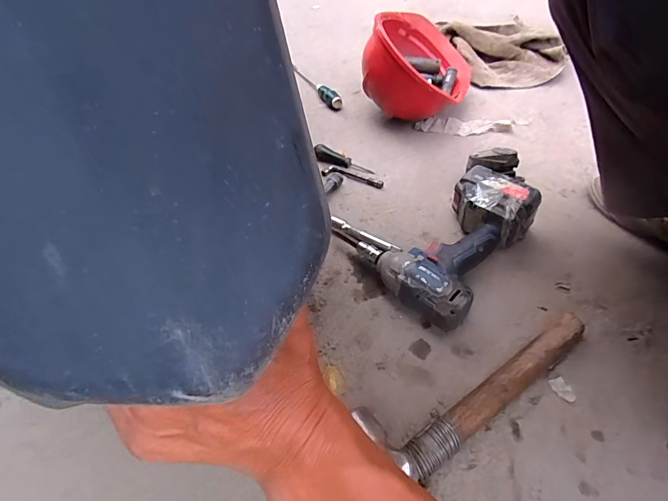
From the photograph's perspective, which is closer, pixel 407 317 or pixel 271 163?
pixel 271 163

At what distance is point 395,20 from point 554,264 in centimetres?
57.1

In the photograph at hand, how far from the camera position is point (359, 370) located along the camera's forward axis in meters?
0.46

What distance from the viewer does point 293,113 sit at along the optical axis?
139 mm

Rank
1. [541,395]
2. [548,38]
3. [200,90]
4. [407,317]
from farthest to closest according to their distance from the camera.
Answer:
[548,38]
[407,317]
[541,395]
[200,90]

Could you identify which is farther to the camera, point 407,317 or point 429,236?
point 429,236

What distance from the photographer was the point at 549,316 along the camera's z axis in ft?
1.60

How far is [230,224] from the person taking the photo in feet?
0.42

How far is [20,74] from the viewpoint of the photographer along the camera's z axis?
0.322 ft

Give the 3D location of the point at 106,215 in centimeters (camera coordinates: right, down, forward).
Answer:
(-6.4, -1.0, 11.2)

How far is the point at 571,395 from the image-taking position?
420 millimetres

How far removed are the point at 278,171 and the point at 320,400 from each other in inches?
5.23

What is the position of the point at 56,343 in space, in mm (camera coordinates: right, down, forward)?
(-81, 27, 116)

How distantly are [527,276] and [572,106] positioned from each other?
48.9 centimetres

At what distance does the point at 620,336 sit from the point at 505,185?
0.784ft

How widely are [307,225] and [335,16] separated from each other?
4.574 ft

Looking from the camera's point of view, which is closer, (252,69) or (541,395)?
(252,69)

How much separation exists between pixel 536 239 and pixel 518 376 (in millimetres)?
246

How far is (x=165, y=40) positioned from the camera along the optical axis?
0.11 meters

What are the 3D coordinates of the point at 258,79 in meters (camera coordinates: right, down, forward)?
(-0.025, -0.057, 0.130)

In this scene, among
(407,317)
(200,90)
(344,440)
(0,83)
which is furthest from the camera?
(407,317)

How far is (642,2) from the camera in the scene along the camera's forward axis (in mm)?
312

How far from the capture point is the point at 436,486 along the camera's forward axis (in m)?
0.38
